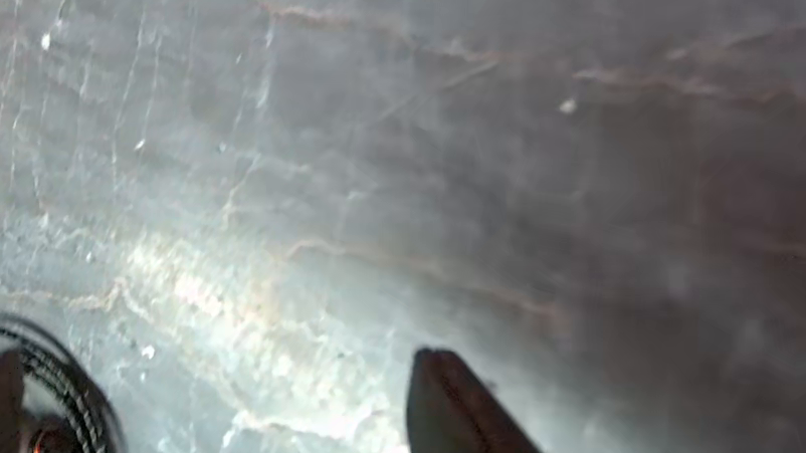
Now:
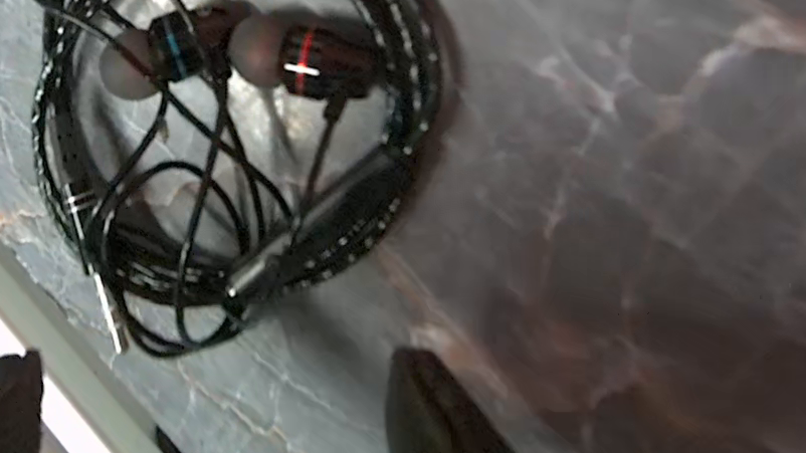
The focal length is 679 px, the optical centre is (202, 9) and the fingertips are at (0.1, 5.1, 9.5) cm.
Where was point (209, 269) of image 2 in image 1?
out of view
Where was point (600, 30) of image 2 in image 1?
[180, 421]
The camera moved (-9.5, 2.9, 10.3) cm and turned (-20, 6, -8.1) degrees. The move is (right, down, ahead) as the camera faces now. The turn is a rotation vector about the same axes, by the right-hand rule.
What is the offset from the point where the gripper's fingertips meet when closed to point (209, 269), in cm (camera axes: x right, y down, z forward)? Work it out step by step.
In image 1: out of view, so can't triangulate
Depth by eye ≈ 12.6 cm
Right of the camera ≈ 0.1 cm
Down from the camera ≈ 4.5 cm
From the fingertips = (right, down, depth) - fingertips = (0.1, 4.5, 12.6) - (0.1, 5.1, 9.5) = (0.0, -0.6, 3.1) cm
If I closed now, would that point be between the fingertips? no
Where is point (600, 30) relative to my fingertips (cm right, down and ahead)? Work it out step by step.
In image 1: (180, 421)
Lens distortion: small
Without the rotation = (180, 421) rotated by (20, -6, 8.1) degrees = (80, 137)
Parallax in x = 80 - 600 = -520 px
Pixels from centre = 80 - 202 = -122 px
Depth = (focal length · move right - pixels from centre · move ahead) / parallax = (679 · (-9.5) - (-122) · 10.3) / (-520) = (-6450.5 - (-1256.6)) / (-520) = -5193.9 / (-520) = 10.0 cm
Right of the camera = (x - centre x) · depth / focal length = (600 - 202) · 10.0 / 679 = 5.9 cm
Down from the camera = (y - centre y) · depth / focal length = (30 - 9) · 10.0 / 679 = 0.3 cm
From the fingertips = (right, down, depth) - fingertips = (5.9, 0.3, 10.0) - (0.1, 5.1, 9.5) = (5.8, -4.8, 0.5) cm
If I closed now, would that point be between the fingertips? no
